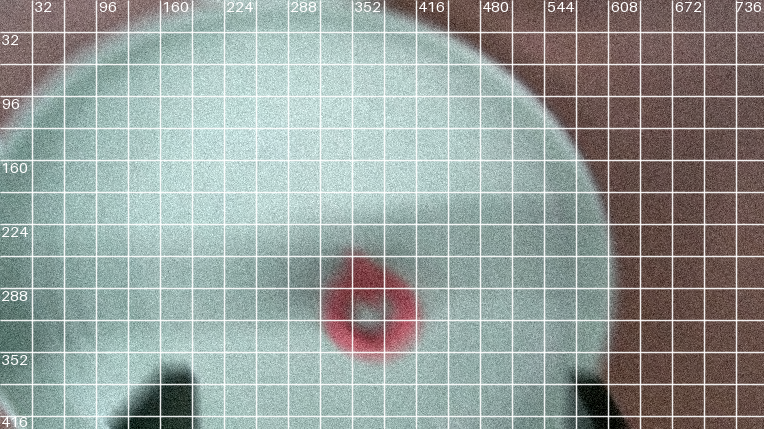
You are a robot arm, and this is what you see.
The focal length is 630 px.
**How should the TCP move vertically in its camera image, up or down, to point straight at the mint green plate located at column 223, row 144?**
Up

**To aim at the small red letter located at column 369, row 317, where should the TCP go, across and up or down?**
0.3 in left, then 0.1 in up

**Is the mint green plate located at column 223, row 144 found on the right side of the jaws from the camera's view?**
No

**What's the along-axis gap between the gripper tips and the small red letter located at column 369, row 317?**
Approx. 2.5 in

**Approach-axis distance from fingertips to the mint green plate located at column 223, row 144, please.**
Approx. 1.7 in

